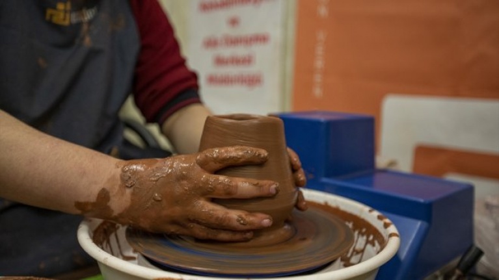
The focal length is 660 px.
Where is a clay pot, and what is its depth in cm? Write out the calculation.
Pixel: (267, 171)
Edge pixels: (235, 114), (285, 238)
Apparent span = √((285 − 235)² + (238 − 114)²) = 134 px
Real span ≈ 17.0 cm
Depth = focal length × real span ÷ apparent span = 660 × 17.0 ÷ 134 = 83.7 cm
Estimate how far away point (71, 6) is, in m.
1.080
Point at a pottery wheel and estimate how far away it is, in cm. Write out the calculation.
Pixel: (251, 261)
Edge pixels: (138, 251), (352, 241)
Apparent span = √((352 − 138)² + (251 − 241)²) = 214 px
Real span ≈ 26.2 cm
Depth = focal length × real span ÷ apparent span = 660 × 26.2 ÷ 214 = 80.8 cm
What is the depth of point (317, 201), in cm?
101.2
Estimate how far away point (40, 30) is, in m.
1.042
